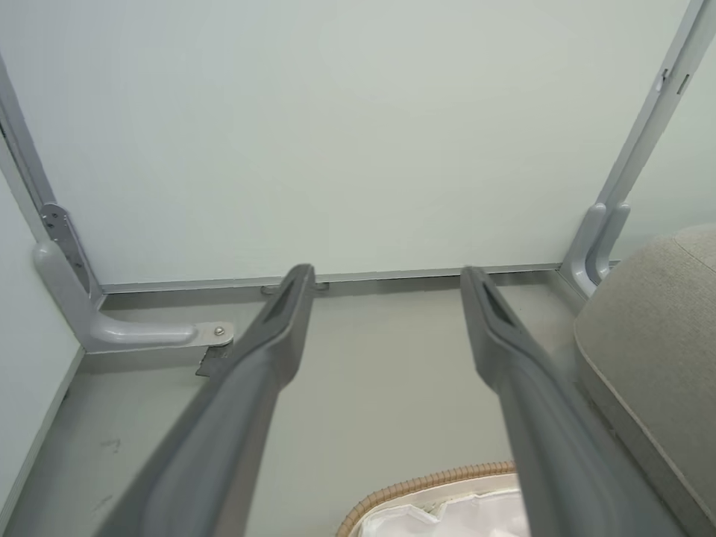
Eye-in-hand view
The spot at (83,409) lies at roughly 55 centimetres from the camera.
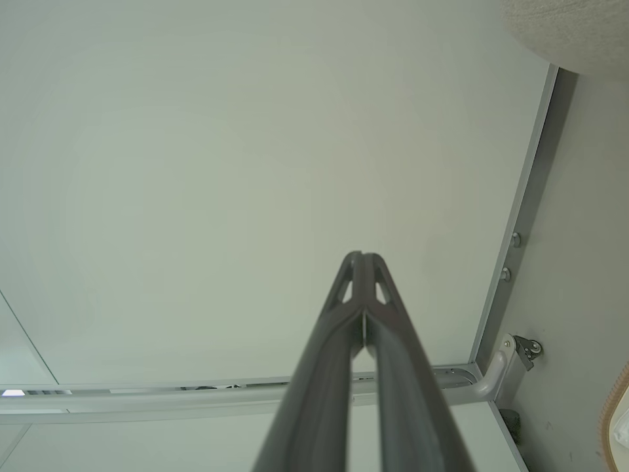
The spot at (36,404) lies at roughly 83 centimetres from the camera.
